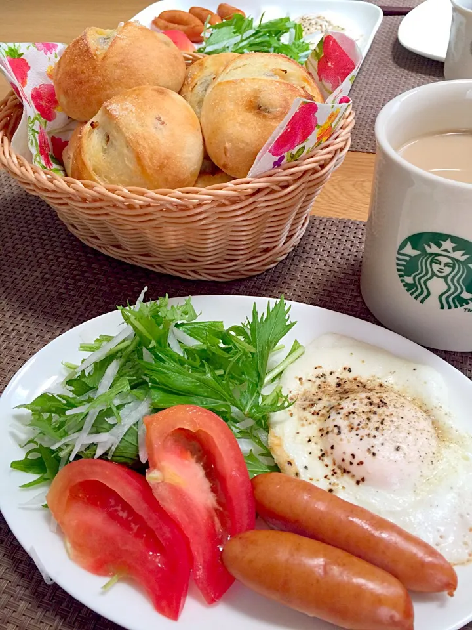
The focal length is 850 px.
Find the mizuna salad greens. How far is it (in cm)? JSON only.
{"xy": [160, 382], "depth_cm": 38.9}
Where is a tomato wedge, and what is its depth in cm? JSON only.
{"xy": [201, 485], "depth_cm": 35.9}
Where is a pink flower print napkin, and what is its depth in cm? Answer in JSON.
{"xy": [310, 113], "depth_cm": 40.8}
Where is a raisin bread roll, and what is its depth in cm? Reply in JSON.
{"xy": [138, 142], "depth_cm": 43.2}
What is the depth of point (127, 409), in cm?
39.0
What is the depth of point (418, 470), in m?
0.373
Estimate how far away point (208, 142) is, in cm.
45.2
